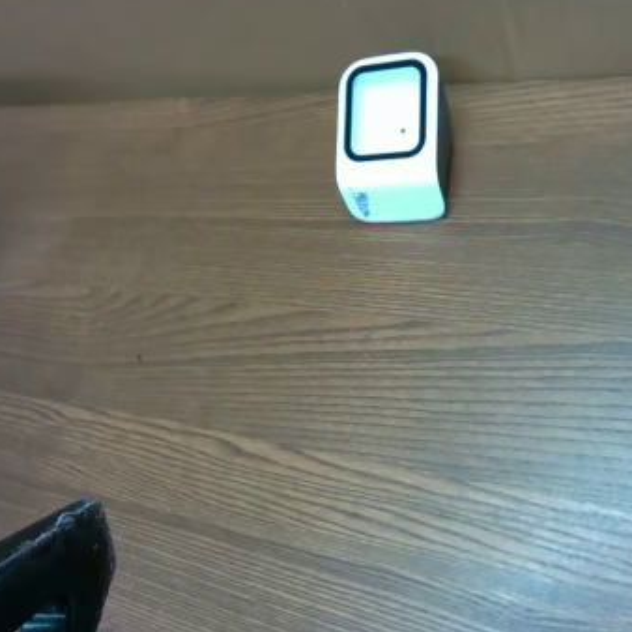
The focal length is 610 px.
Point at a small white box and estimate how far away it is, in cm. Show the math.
Position in the image: (395, 126)
Edge pixels: (393, 55), (393, 221)
Apparent size = 221 - 55 = 166 px
Real size ≈ 14.0 cm
Distance = focal length × real size / apparent size = 610 × 14.0 / 166 = 51.4 cm
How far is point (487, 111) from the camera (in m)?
0.577
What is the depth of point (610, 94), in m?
0.542
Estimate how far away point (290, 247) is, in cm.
57.9
